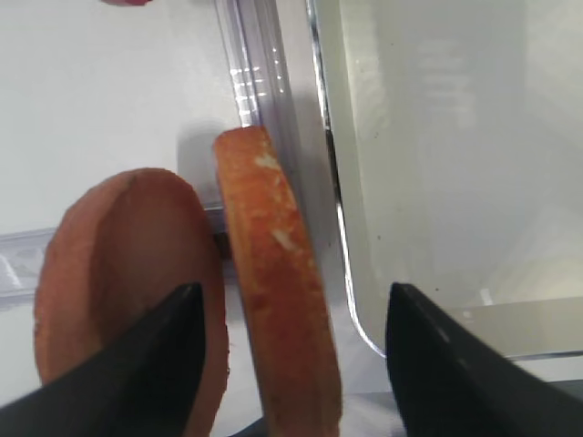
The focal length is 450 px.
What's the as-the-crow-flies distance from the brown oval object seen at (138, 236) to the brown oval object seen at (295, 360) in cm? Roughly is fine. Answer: Approximately 6 cm.
